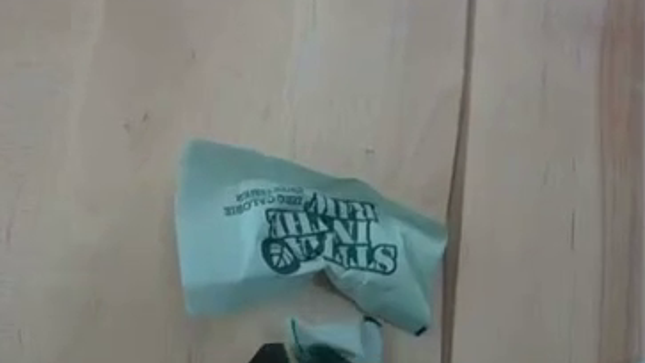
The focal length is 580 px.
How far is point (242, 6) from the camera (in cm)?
13.5
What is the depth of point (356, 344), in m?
0.117
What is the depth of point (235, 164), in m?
0.116
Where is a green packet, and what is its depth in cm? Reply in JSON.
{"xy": [279, 223], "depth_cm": 11.4}
